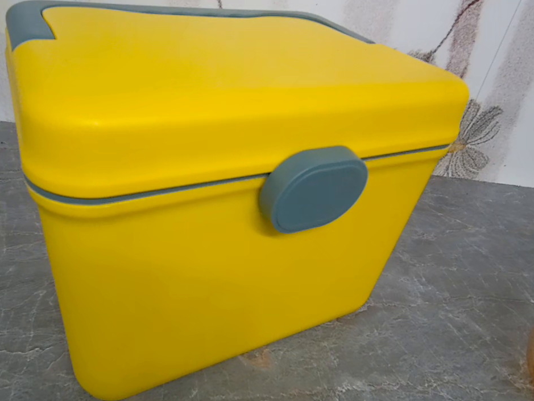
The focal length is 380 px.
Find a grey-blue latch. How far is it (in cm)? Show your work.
Position in the image: (315, 188)
Endpoints: (263, 213), (364, 162)
Size in pixels = √((364 − 263)² + (213 − 162)²) = 113 px
Real size ≈ 4.5 cm
Depth = focal length × real size / size in pixels = 380 × 4.5 / 113 = 15.1 cm
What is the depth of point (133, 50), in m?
0.148
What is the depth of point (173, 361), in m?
0.194
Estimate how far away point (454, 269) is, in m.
0.316
